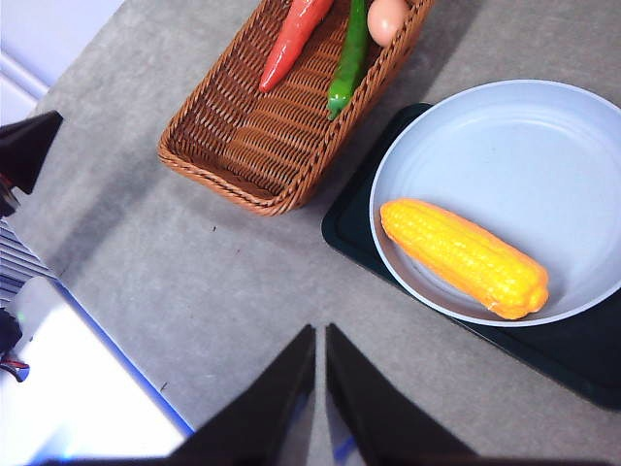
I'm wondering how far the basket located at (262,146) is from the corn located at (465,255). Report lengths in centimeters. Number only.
25.5

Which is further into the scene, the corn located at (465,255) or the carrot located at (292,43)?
carrot

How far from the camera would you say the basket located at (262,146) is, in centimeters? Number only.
46.3

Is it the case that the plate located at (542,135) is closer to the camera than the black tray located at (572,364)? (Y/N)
N

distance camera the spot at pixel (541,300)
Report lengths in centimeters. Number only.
27.6

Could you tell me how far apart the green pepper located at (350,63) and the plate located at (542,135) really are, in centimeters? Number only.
18.7

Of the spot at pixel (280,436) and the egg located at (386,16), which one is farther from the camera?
egg located at (386,16)

